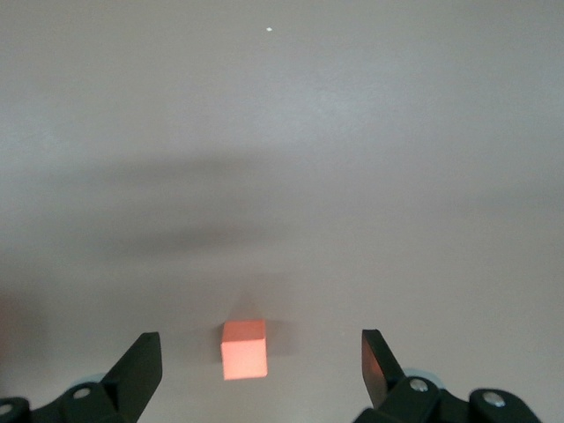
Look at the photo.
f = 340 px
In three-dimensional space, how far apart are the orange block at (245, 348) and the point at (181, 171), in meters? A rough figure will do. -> Just about 0.27 m.
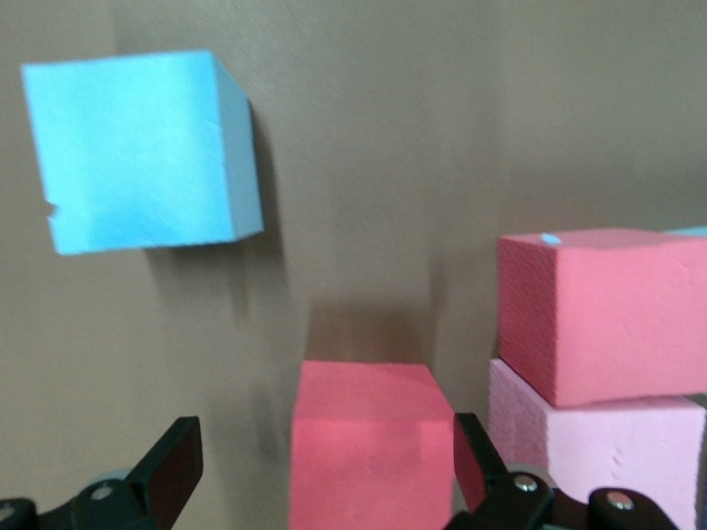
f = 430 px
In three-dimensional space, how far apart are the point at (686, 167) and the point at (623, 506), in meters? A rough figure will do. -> Just about 0.18 m.
